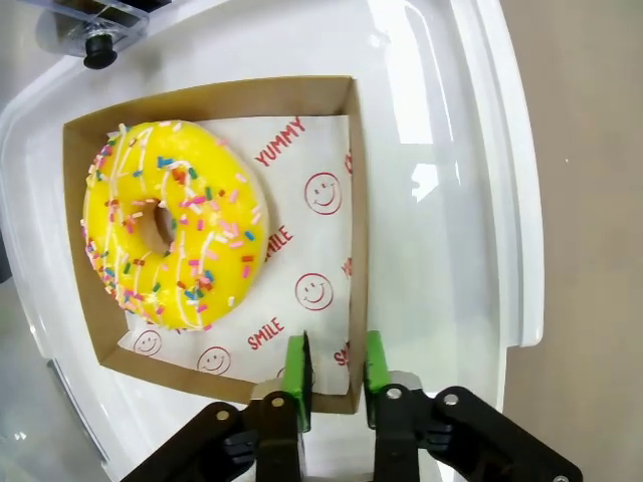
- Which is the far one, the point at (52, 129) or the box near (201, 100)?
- That would be the point at (52, 129).
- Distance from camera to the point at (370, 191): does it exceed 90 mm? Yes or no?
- yes
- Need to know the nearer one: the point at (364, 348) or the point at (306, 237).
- The point at (364, 348) is closer to the camera.
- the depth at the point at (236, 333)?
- Roughly 174 mm from the viewpoint.
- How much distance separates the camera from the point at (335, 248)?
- That's 156 mm.
